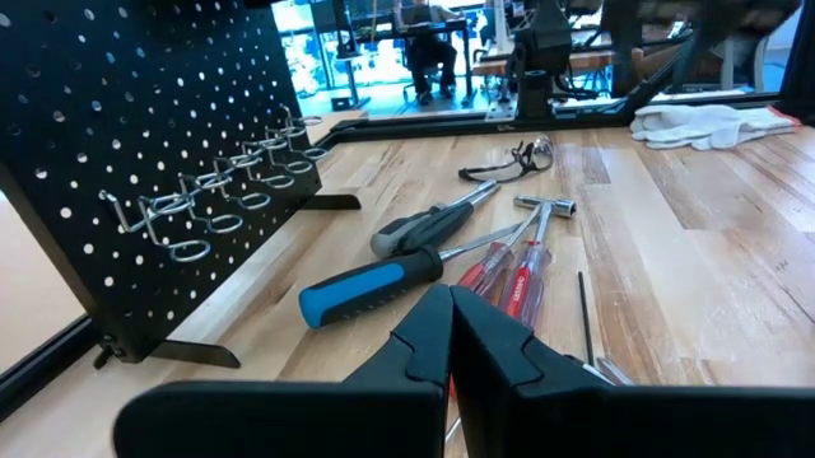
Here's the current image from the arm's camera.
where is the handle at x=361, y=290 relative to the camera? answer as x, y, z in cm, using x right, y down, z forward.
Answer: [-4.0, 4.6, 33.1]
